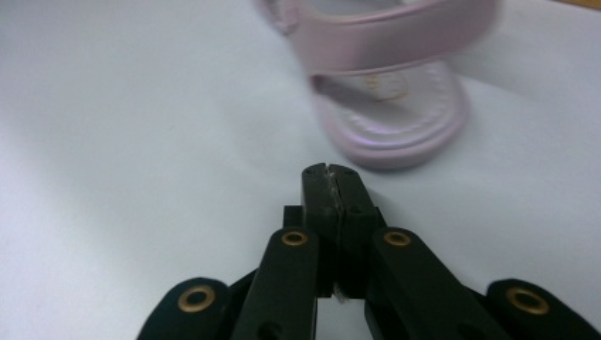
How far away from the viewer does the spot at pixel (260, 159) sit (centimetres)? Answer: 13.0 centimetres
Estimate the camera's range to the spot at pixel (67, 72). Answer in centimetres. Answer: 17.8 centimetres
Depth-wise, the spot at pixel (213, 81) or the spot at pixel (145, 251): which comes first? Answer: the spot at pixel (145, 251)
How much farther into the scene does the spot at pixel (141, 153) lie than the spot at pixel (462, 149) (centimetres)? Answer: 2.4 centimetres
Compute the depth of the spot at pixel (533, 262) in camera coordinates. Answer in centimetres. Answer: 9.6 centimetres
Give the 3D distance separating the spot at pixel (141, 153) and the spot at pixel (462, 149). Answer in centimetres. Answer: 13.7 centimetres
